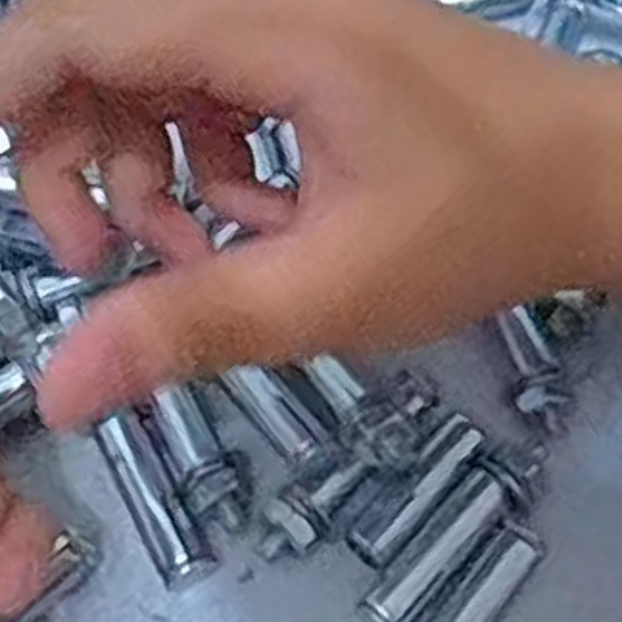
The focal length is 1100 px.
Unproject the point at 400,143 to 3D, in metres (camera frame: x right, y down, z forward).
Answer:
(0.014, -0.027, 0.175)

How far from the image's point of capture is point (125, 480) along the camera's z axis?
24.8 centimetres

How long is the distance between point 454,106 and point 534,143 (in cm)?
1.9

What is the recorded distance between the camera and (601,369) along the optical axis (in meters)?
0.268

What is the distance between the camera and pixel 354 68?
16.9cm

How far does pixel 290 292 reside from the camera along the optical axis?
0.177 metres

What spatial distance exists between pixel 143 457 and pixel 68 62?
10.6 centimetres

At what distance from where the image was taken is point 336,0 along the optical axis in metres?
0.168

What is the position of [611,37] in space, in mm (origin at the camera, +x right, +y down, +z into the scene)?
(87, -80, 317)

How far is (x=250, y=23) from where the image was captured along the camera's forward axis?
0.547 ft

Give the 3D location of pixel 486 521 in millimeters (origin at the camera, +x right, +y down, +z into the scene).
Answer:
(38, 45, 242)

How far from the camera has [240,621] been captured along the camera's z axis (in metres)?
0.240

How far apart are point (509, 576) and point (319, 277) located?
0.097m

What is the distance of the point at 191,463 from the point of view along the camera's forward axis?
24.8 centimetres

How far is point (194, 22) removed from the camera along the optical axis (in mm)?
168
